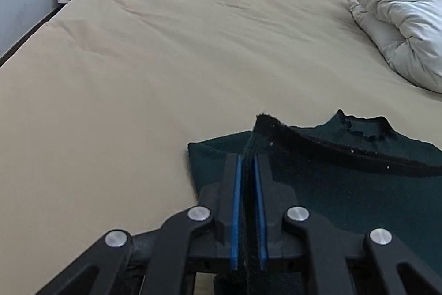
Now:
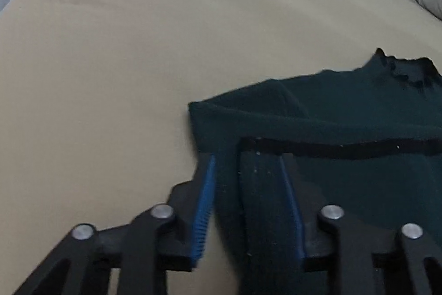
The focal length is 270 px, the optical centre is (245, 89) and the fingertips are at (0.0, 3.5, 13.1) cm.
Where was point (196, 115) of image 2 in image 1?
[194, 153]
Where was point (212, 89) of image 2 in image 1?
[206, 134]
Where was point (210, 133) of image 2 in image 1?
[205, 169]
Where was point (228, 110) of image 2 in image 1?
[220, 151]
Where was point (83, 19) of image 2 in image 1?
[103, 68]
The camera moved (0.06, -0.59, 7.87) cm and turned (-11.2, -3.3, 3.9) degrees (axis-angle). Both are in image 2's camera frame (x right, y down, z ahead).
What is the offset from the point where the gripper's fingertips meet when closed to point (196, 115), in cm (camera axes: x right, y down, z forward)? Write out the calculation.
Match in image 1: (194, 153)
Lens distortion: too large to triangulate
Estimated depth: about 18.9 cm
Right of the camera = (x - centre x) * depth / focal length = (196 - 245) * 18.9 / 270 = -3.4 cm
Down from the camera = (y - centre y) * depth / focal length = (115 - 89) * 18.9 / 270 = 1.8 cm
From the fingertips = (right, down, depth) - fingertips = (-3.4, 1.8, 18.9) - (0.0, 3.5, 13.1) = (-3.4, -1.7, 5.8) cm
If I closed now, would that point be between the fingertips? no
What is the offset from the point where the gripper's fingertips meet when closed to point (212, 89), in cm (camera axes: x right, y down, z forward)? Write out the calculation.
Match in image 1: (206, 134)
Lens distortion: too large to triangulate
Estimated depth: about 22.0 cm
Right of the camera = (x - centre x) * depth / focal length = (212 - 245) * 22.0 / 270 = -2.7 cm
Down from the camera = (y - centre y) * depth / focal length = (89 - 89) * 22.0 / 270 = 0.0 cm
From the fingertips = (right, down, depth) - fingertips = (-2.7, 0.0, 22.0) - (0.0, 3.5, 13.1) = (-2.7, -3.5, 8.9) cm
If I closed now, would that point be between the fingertips? no
